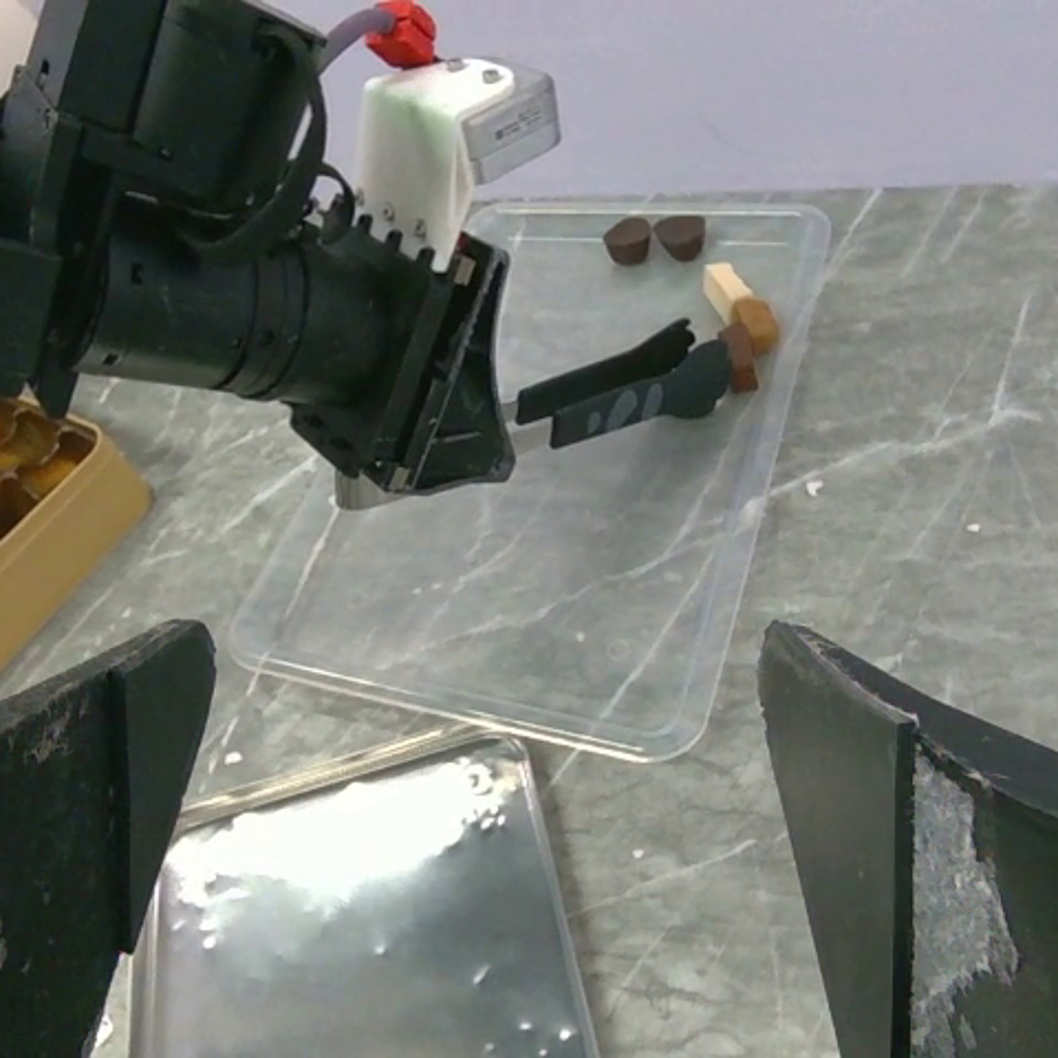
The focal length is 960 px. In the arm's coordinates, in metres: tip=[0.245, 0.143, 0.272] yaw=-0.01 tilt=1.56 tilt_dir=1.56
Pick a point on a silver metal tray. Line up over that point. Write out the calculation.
Silver metal tray: at (355, 924)
Going straight down, the gripper lands at: (683, 1028)
Offset right in the picture: about -0.131 m
Offset up in the picture: about 0.045 m
Picture right, in the arm's axes = (cos(yaw), sin(yaw)) = (cos(-0.01), sin(-0.01)) = (1.000, -0.010)
Picture up, in the arm's axes = (-sin(yaw), cos(yaw)) = (0.010, 1.000)
Move = offset right * picture right + offset up * picture up = -0.131 * (1.000, -0.010) + 0.045 * (0.010, 1.000) = (-0.131, 0.046) m
Target = tip + move = (0.245, 0.143) + (-0.131, 0.046) = (0.114, 0.189) m
Length of the move = sqrt((-0.131)^2 + 0.046^2) = 0.139 m
Already lined up (within 0.02 m)? 0.139 >= 0.02, so no
